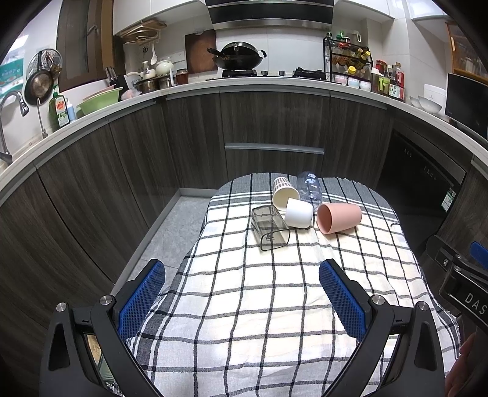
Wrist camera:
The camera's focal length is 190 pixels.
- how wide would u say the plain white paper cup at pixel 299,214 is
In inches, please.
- It's about 2.6 inches across.
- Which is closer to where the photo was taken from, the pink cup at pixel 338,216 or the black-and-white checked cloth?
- The black-and-white checked cloth is in front.
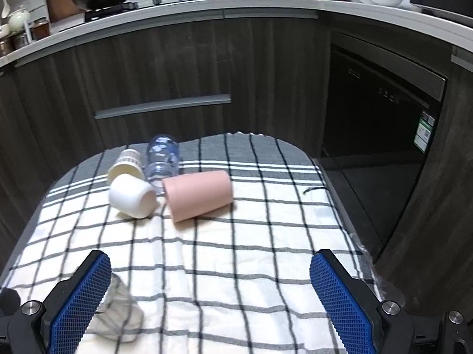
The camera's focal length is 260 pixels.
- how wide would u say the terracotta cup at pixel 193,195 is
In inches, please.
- It's about 2.6 inches across.
